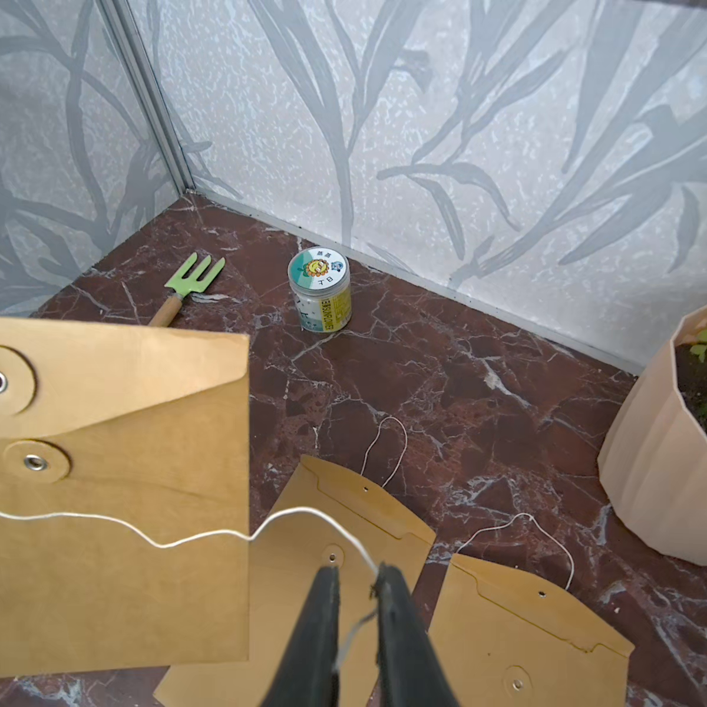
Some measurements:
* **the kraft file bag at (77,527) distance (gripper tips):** 16.3 centimeters.
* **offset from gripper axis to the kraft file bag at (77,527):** 13.2 centimeters left, 6.3 centimeters down.
